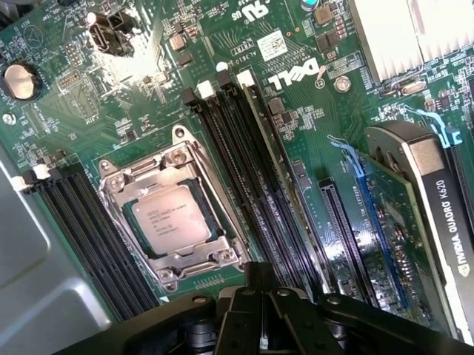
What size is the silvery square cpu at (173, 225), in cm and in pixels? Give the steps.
Physical span ≈ 4.0 cm
Opposite edges: (157, 192), (184, 248)
Span in the image = sqrt((184 - 157)^2 + (248 - 192)^2) = 62 px
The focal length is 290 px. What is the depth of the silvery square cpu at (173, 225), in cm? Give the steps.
Depth = focal length * physical span / span in the image = 290 * 4.0 / 62 = 18.7 cm
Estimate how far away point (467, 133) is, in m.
0.150
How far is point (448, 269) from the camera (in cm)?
9.9
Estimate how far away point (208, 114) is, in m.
0.161
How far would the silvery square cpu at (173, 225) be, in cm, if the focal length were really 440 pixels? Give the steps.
Depth = focal length * physical span / span in the image = 440 * 4.0 / 62 = 28.4 cm
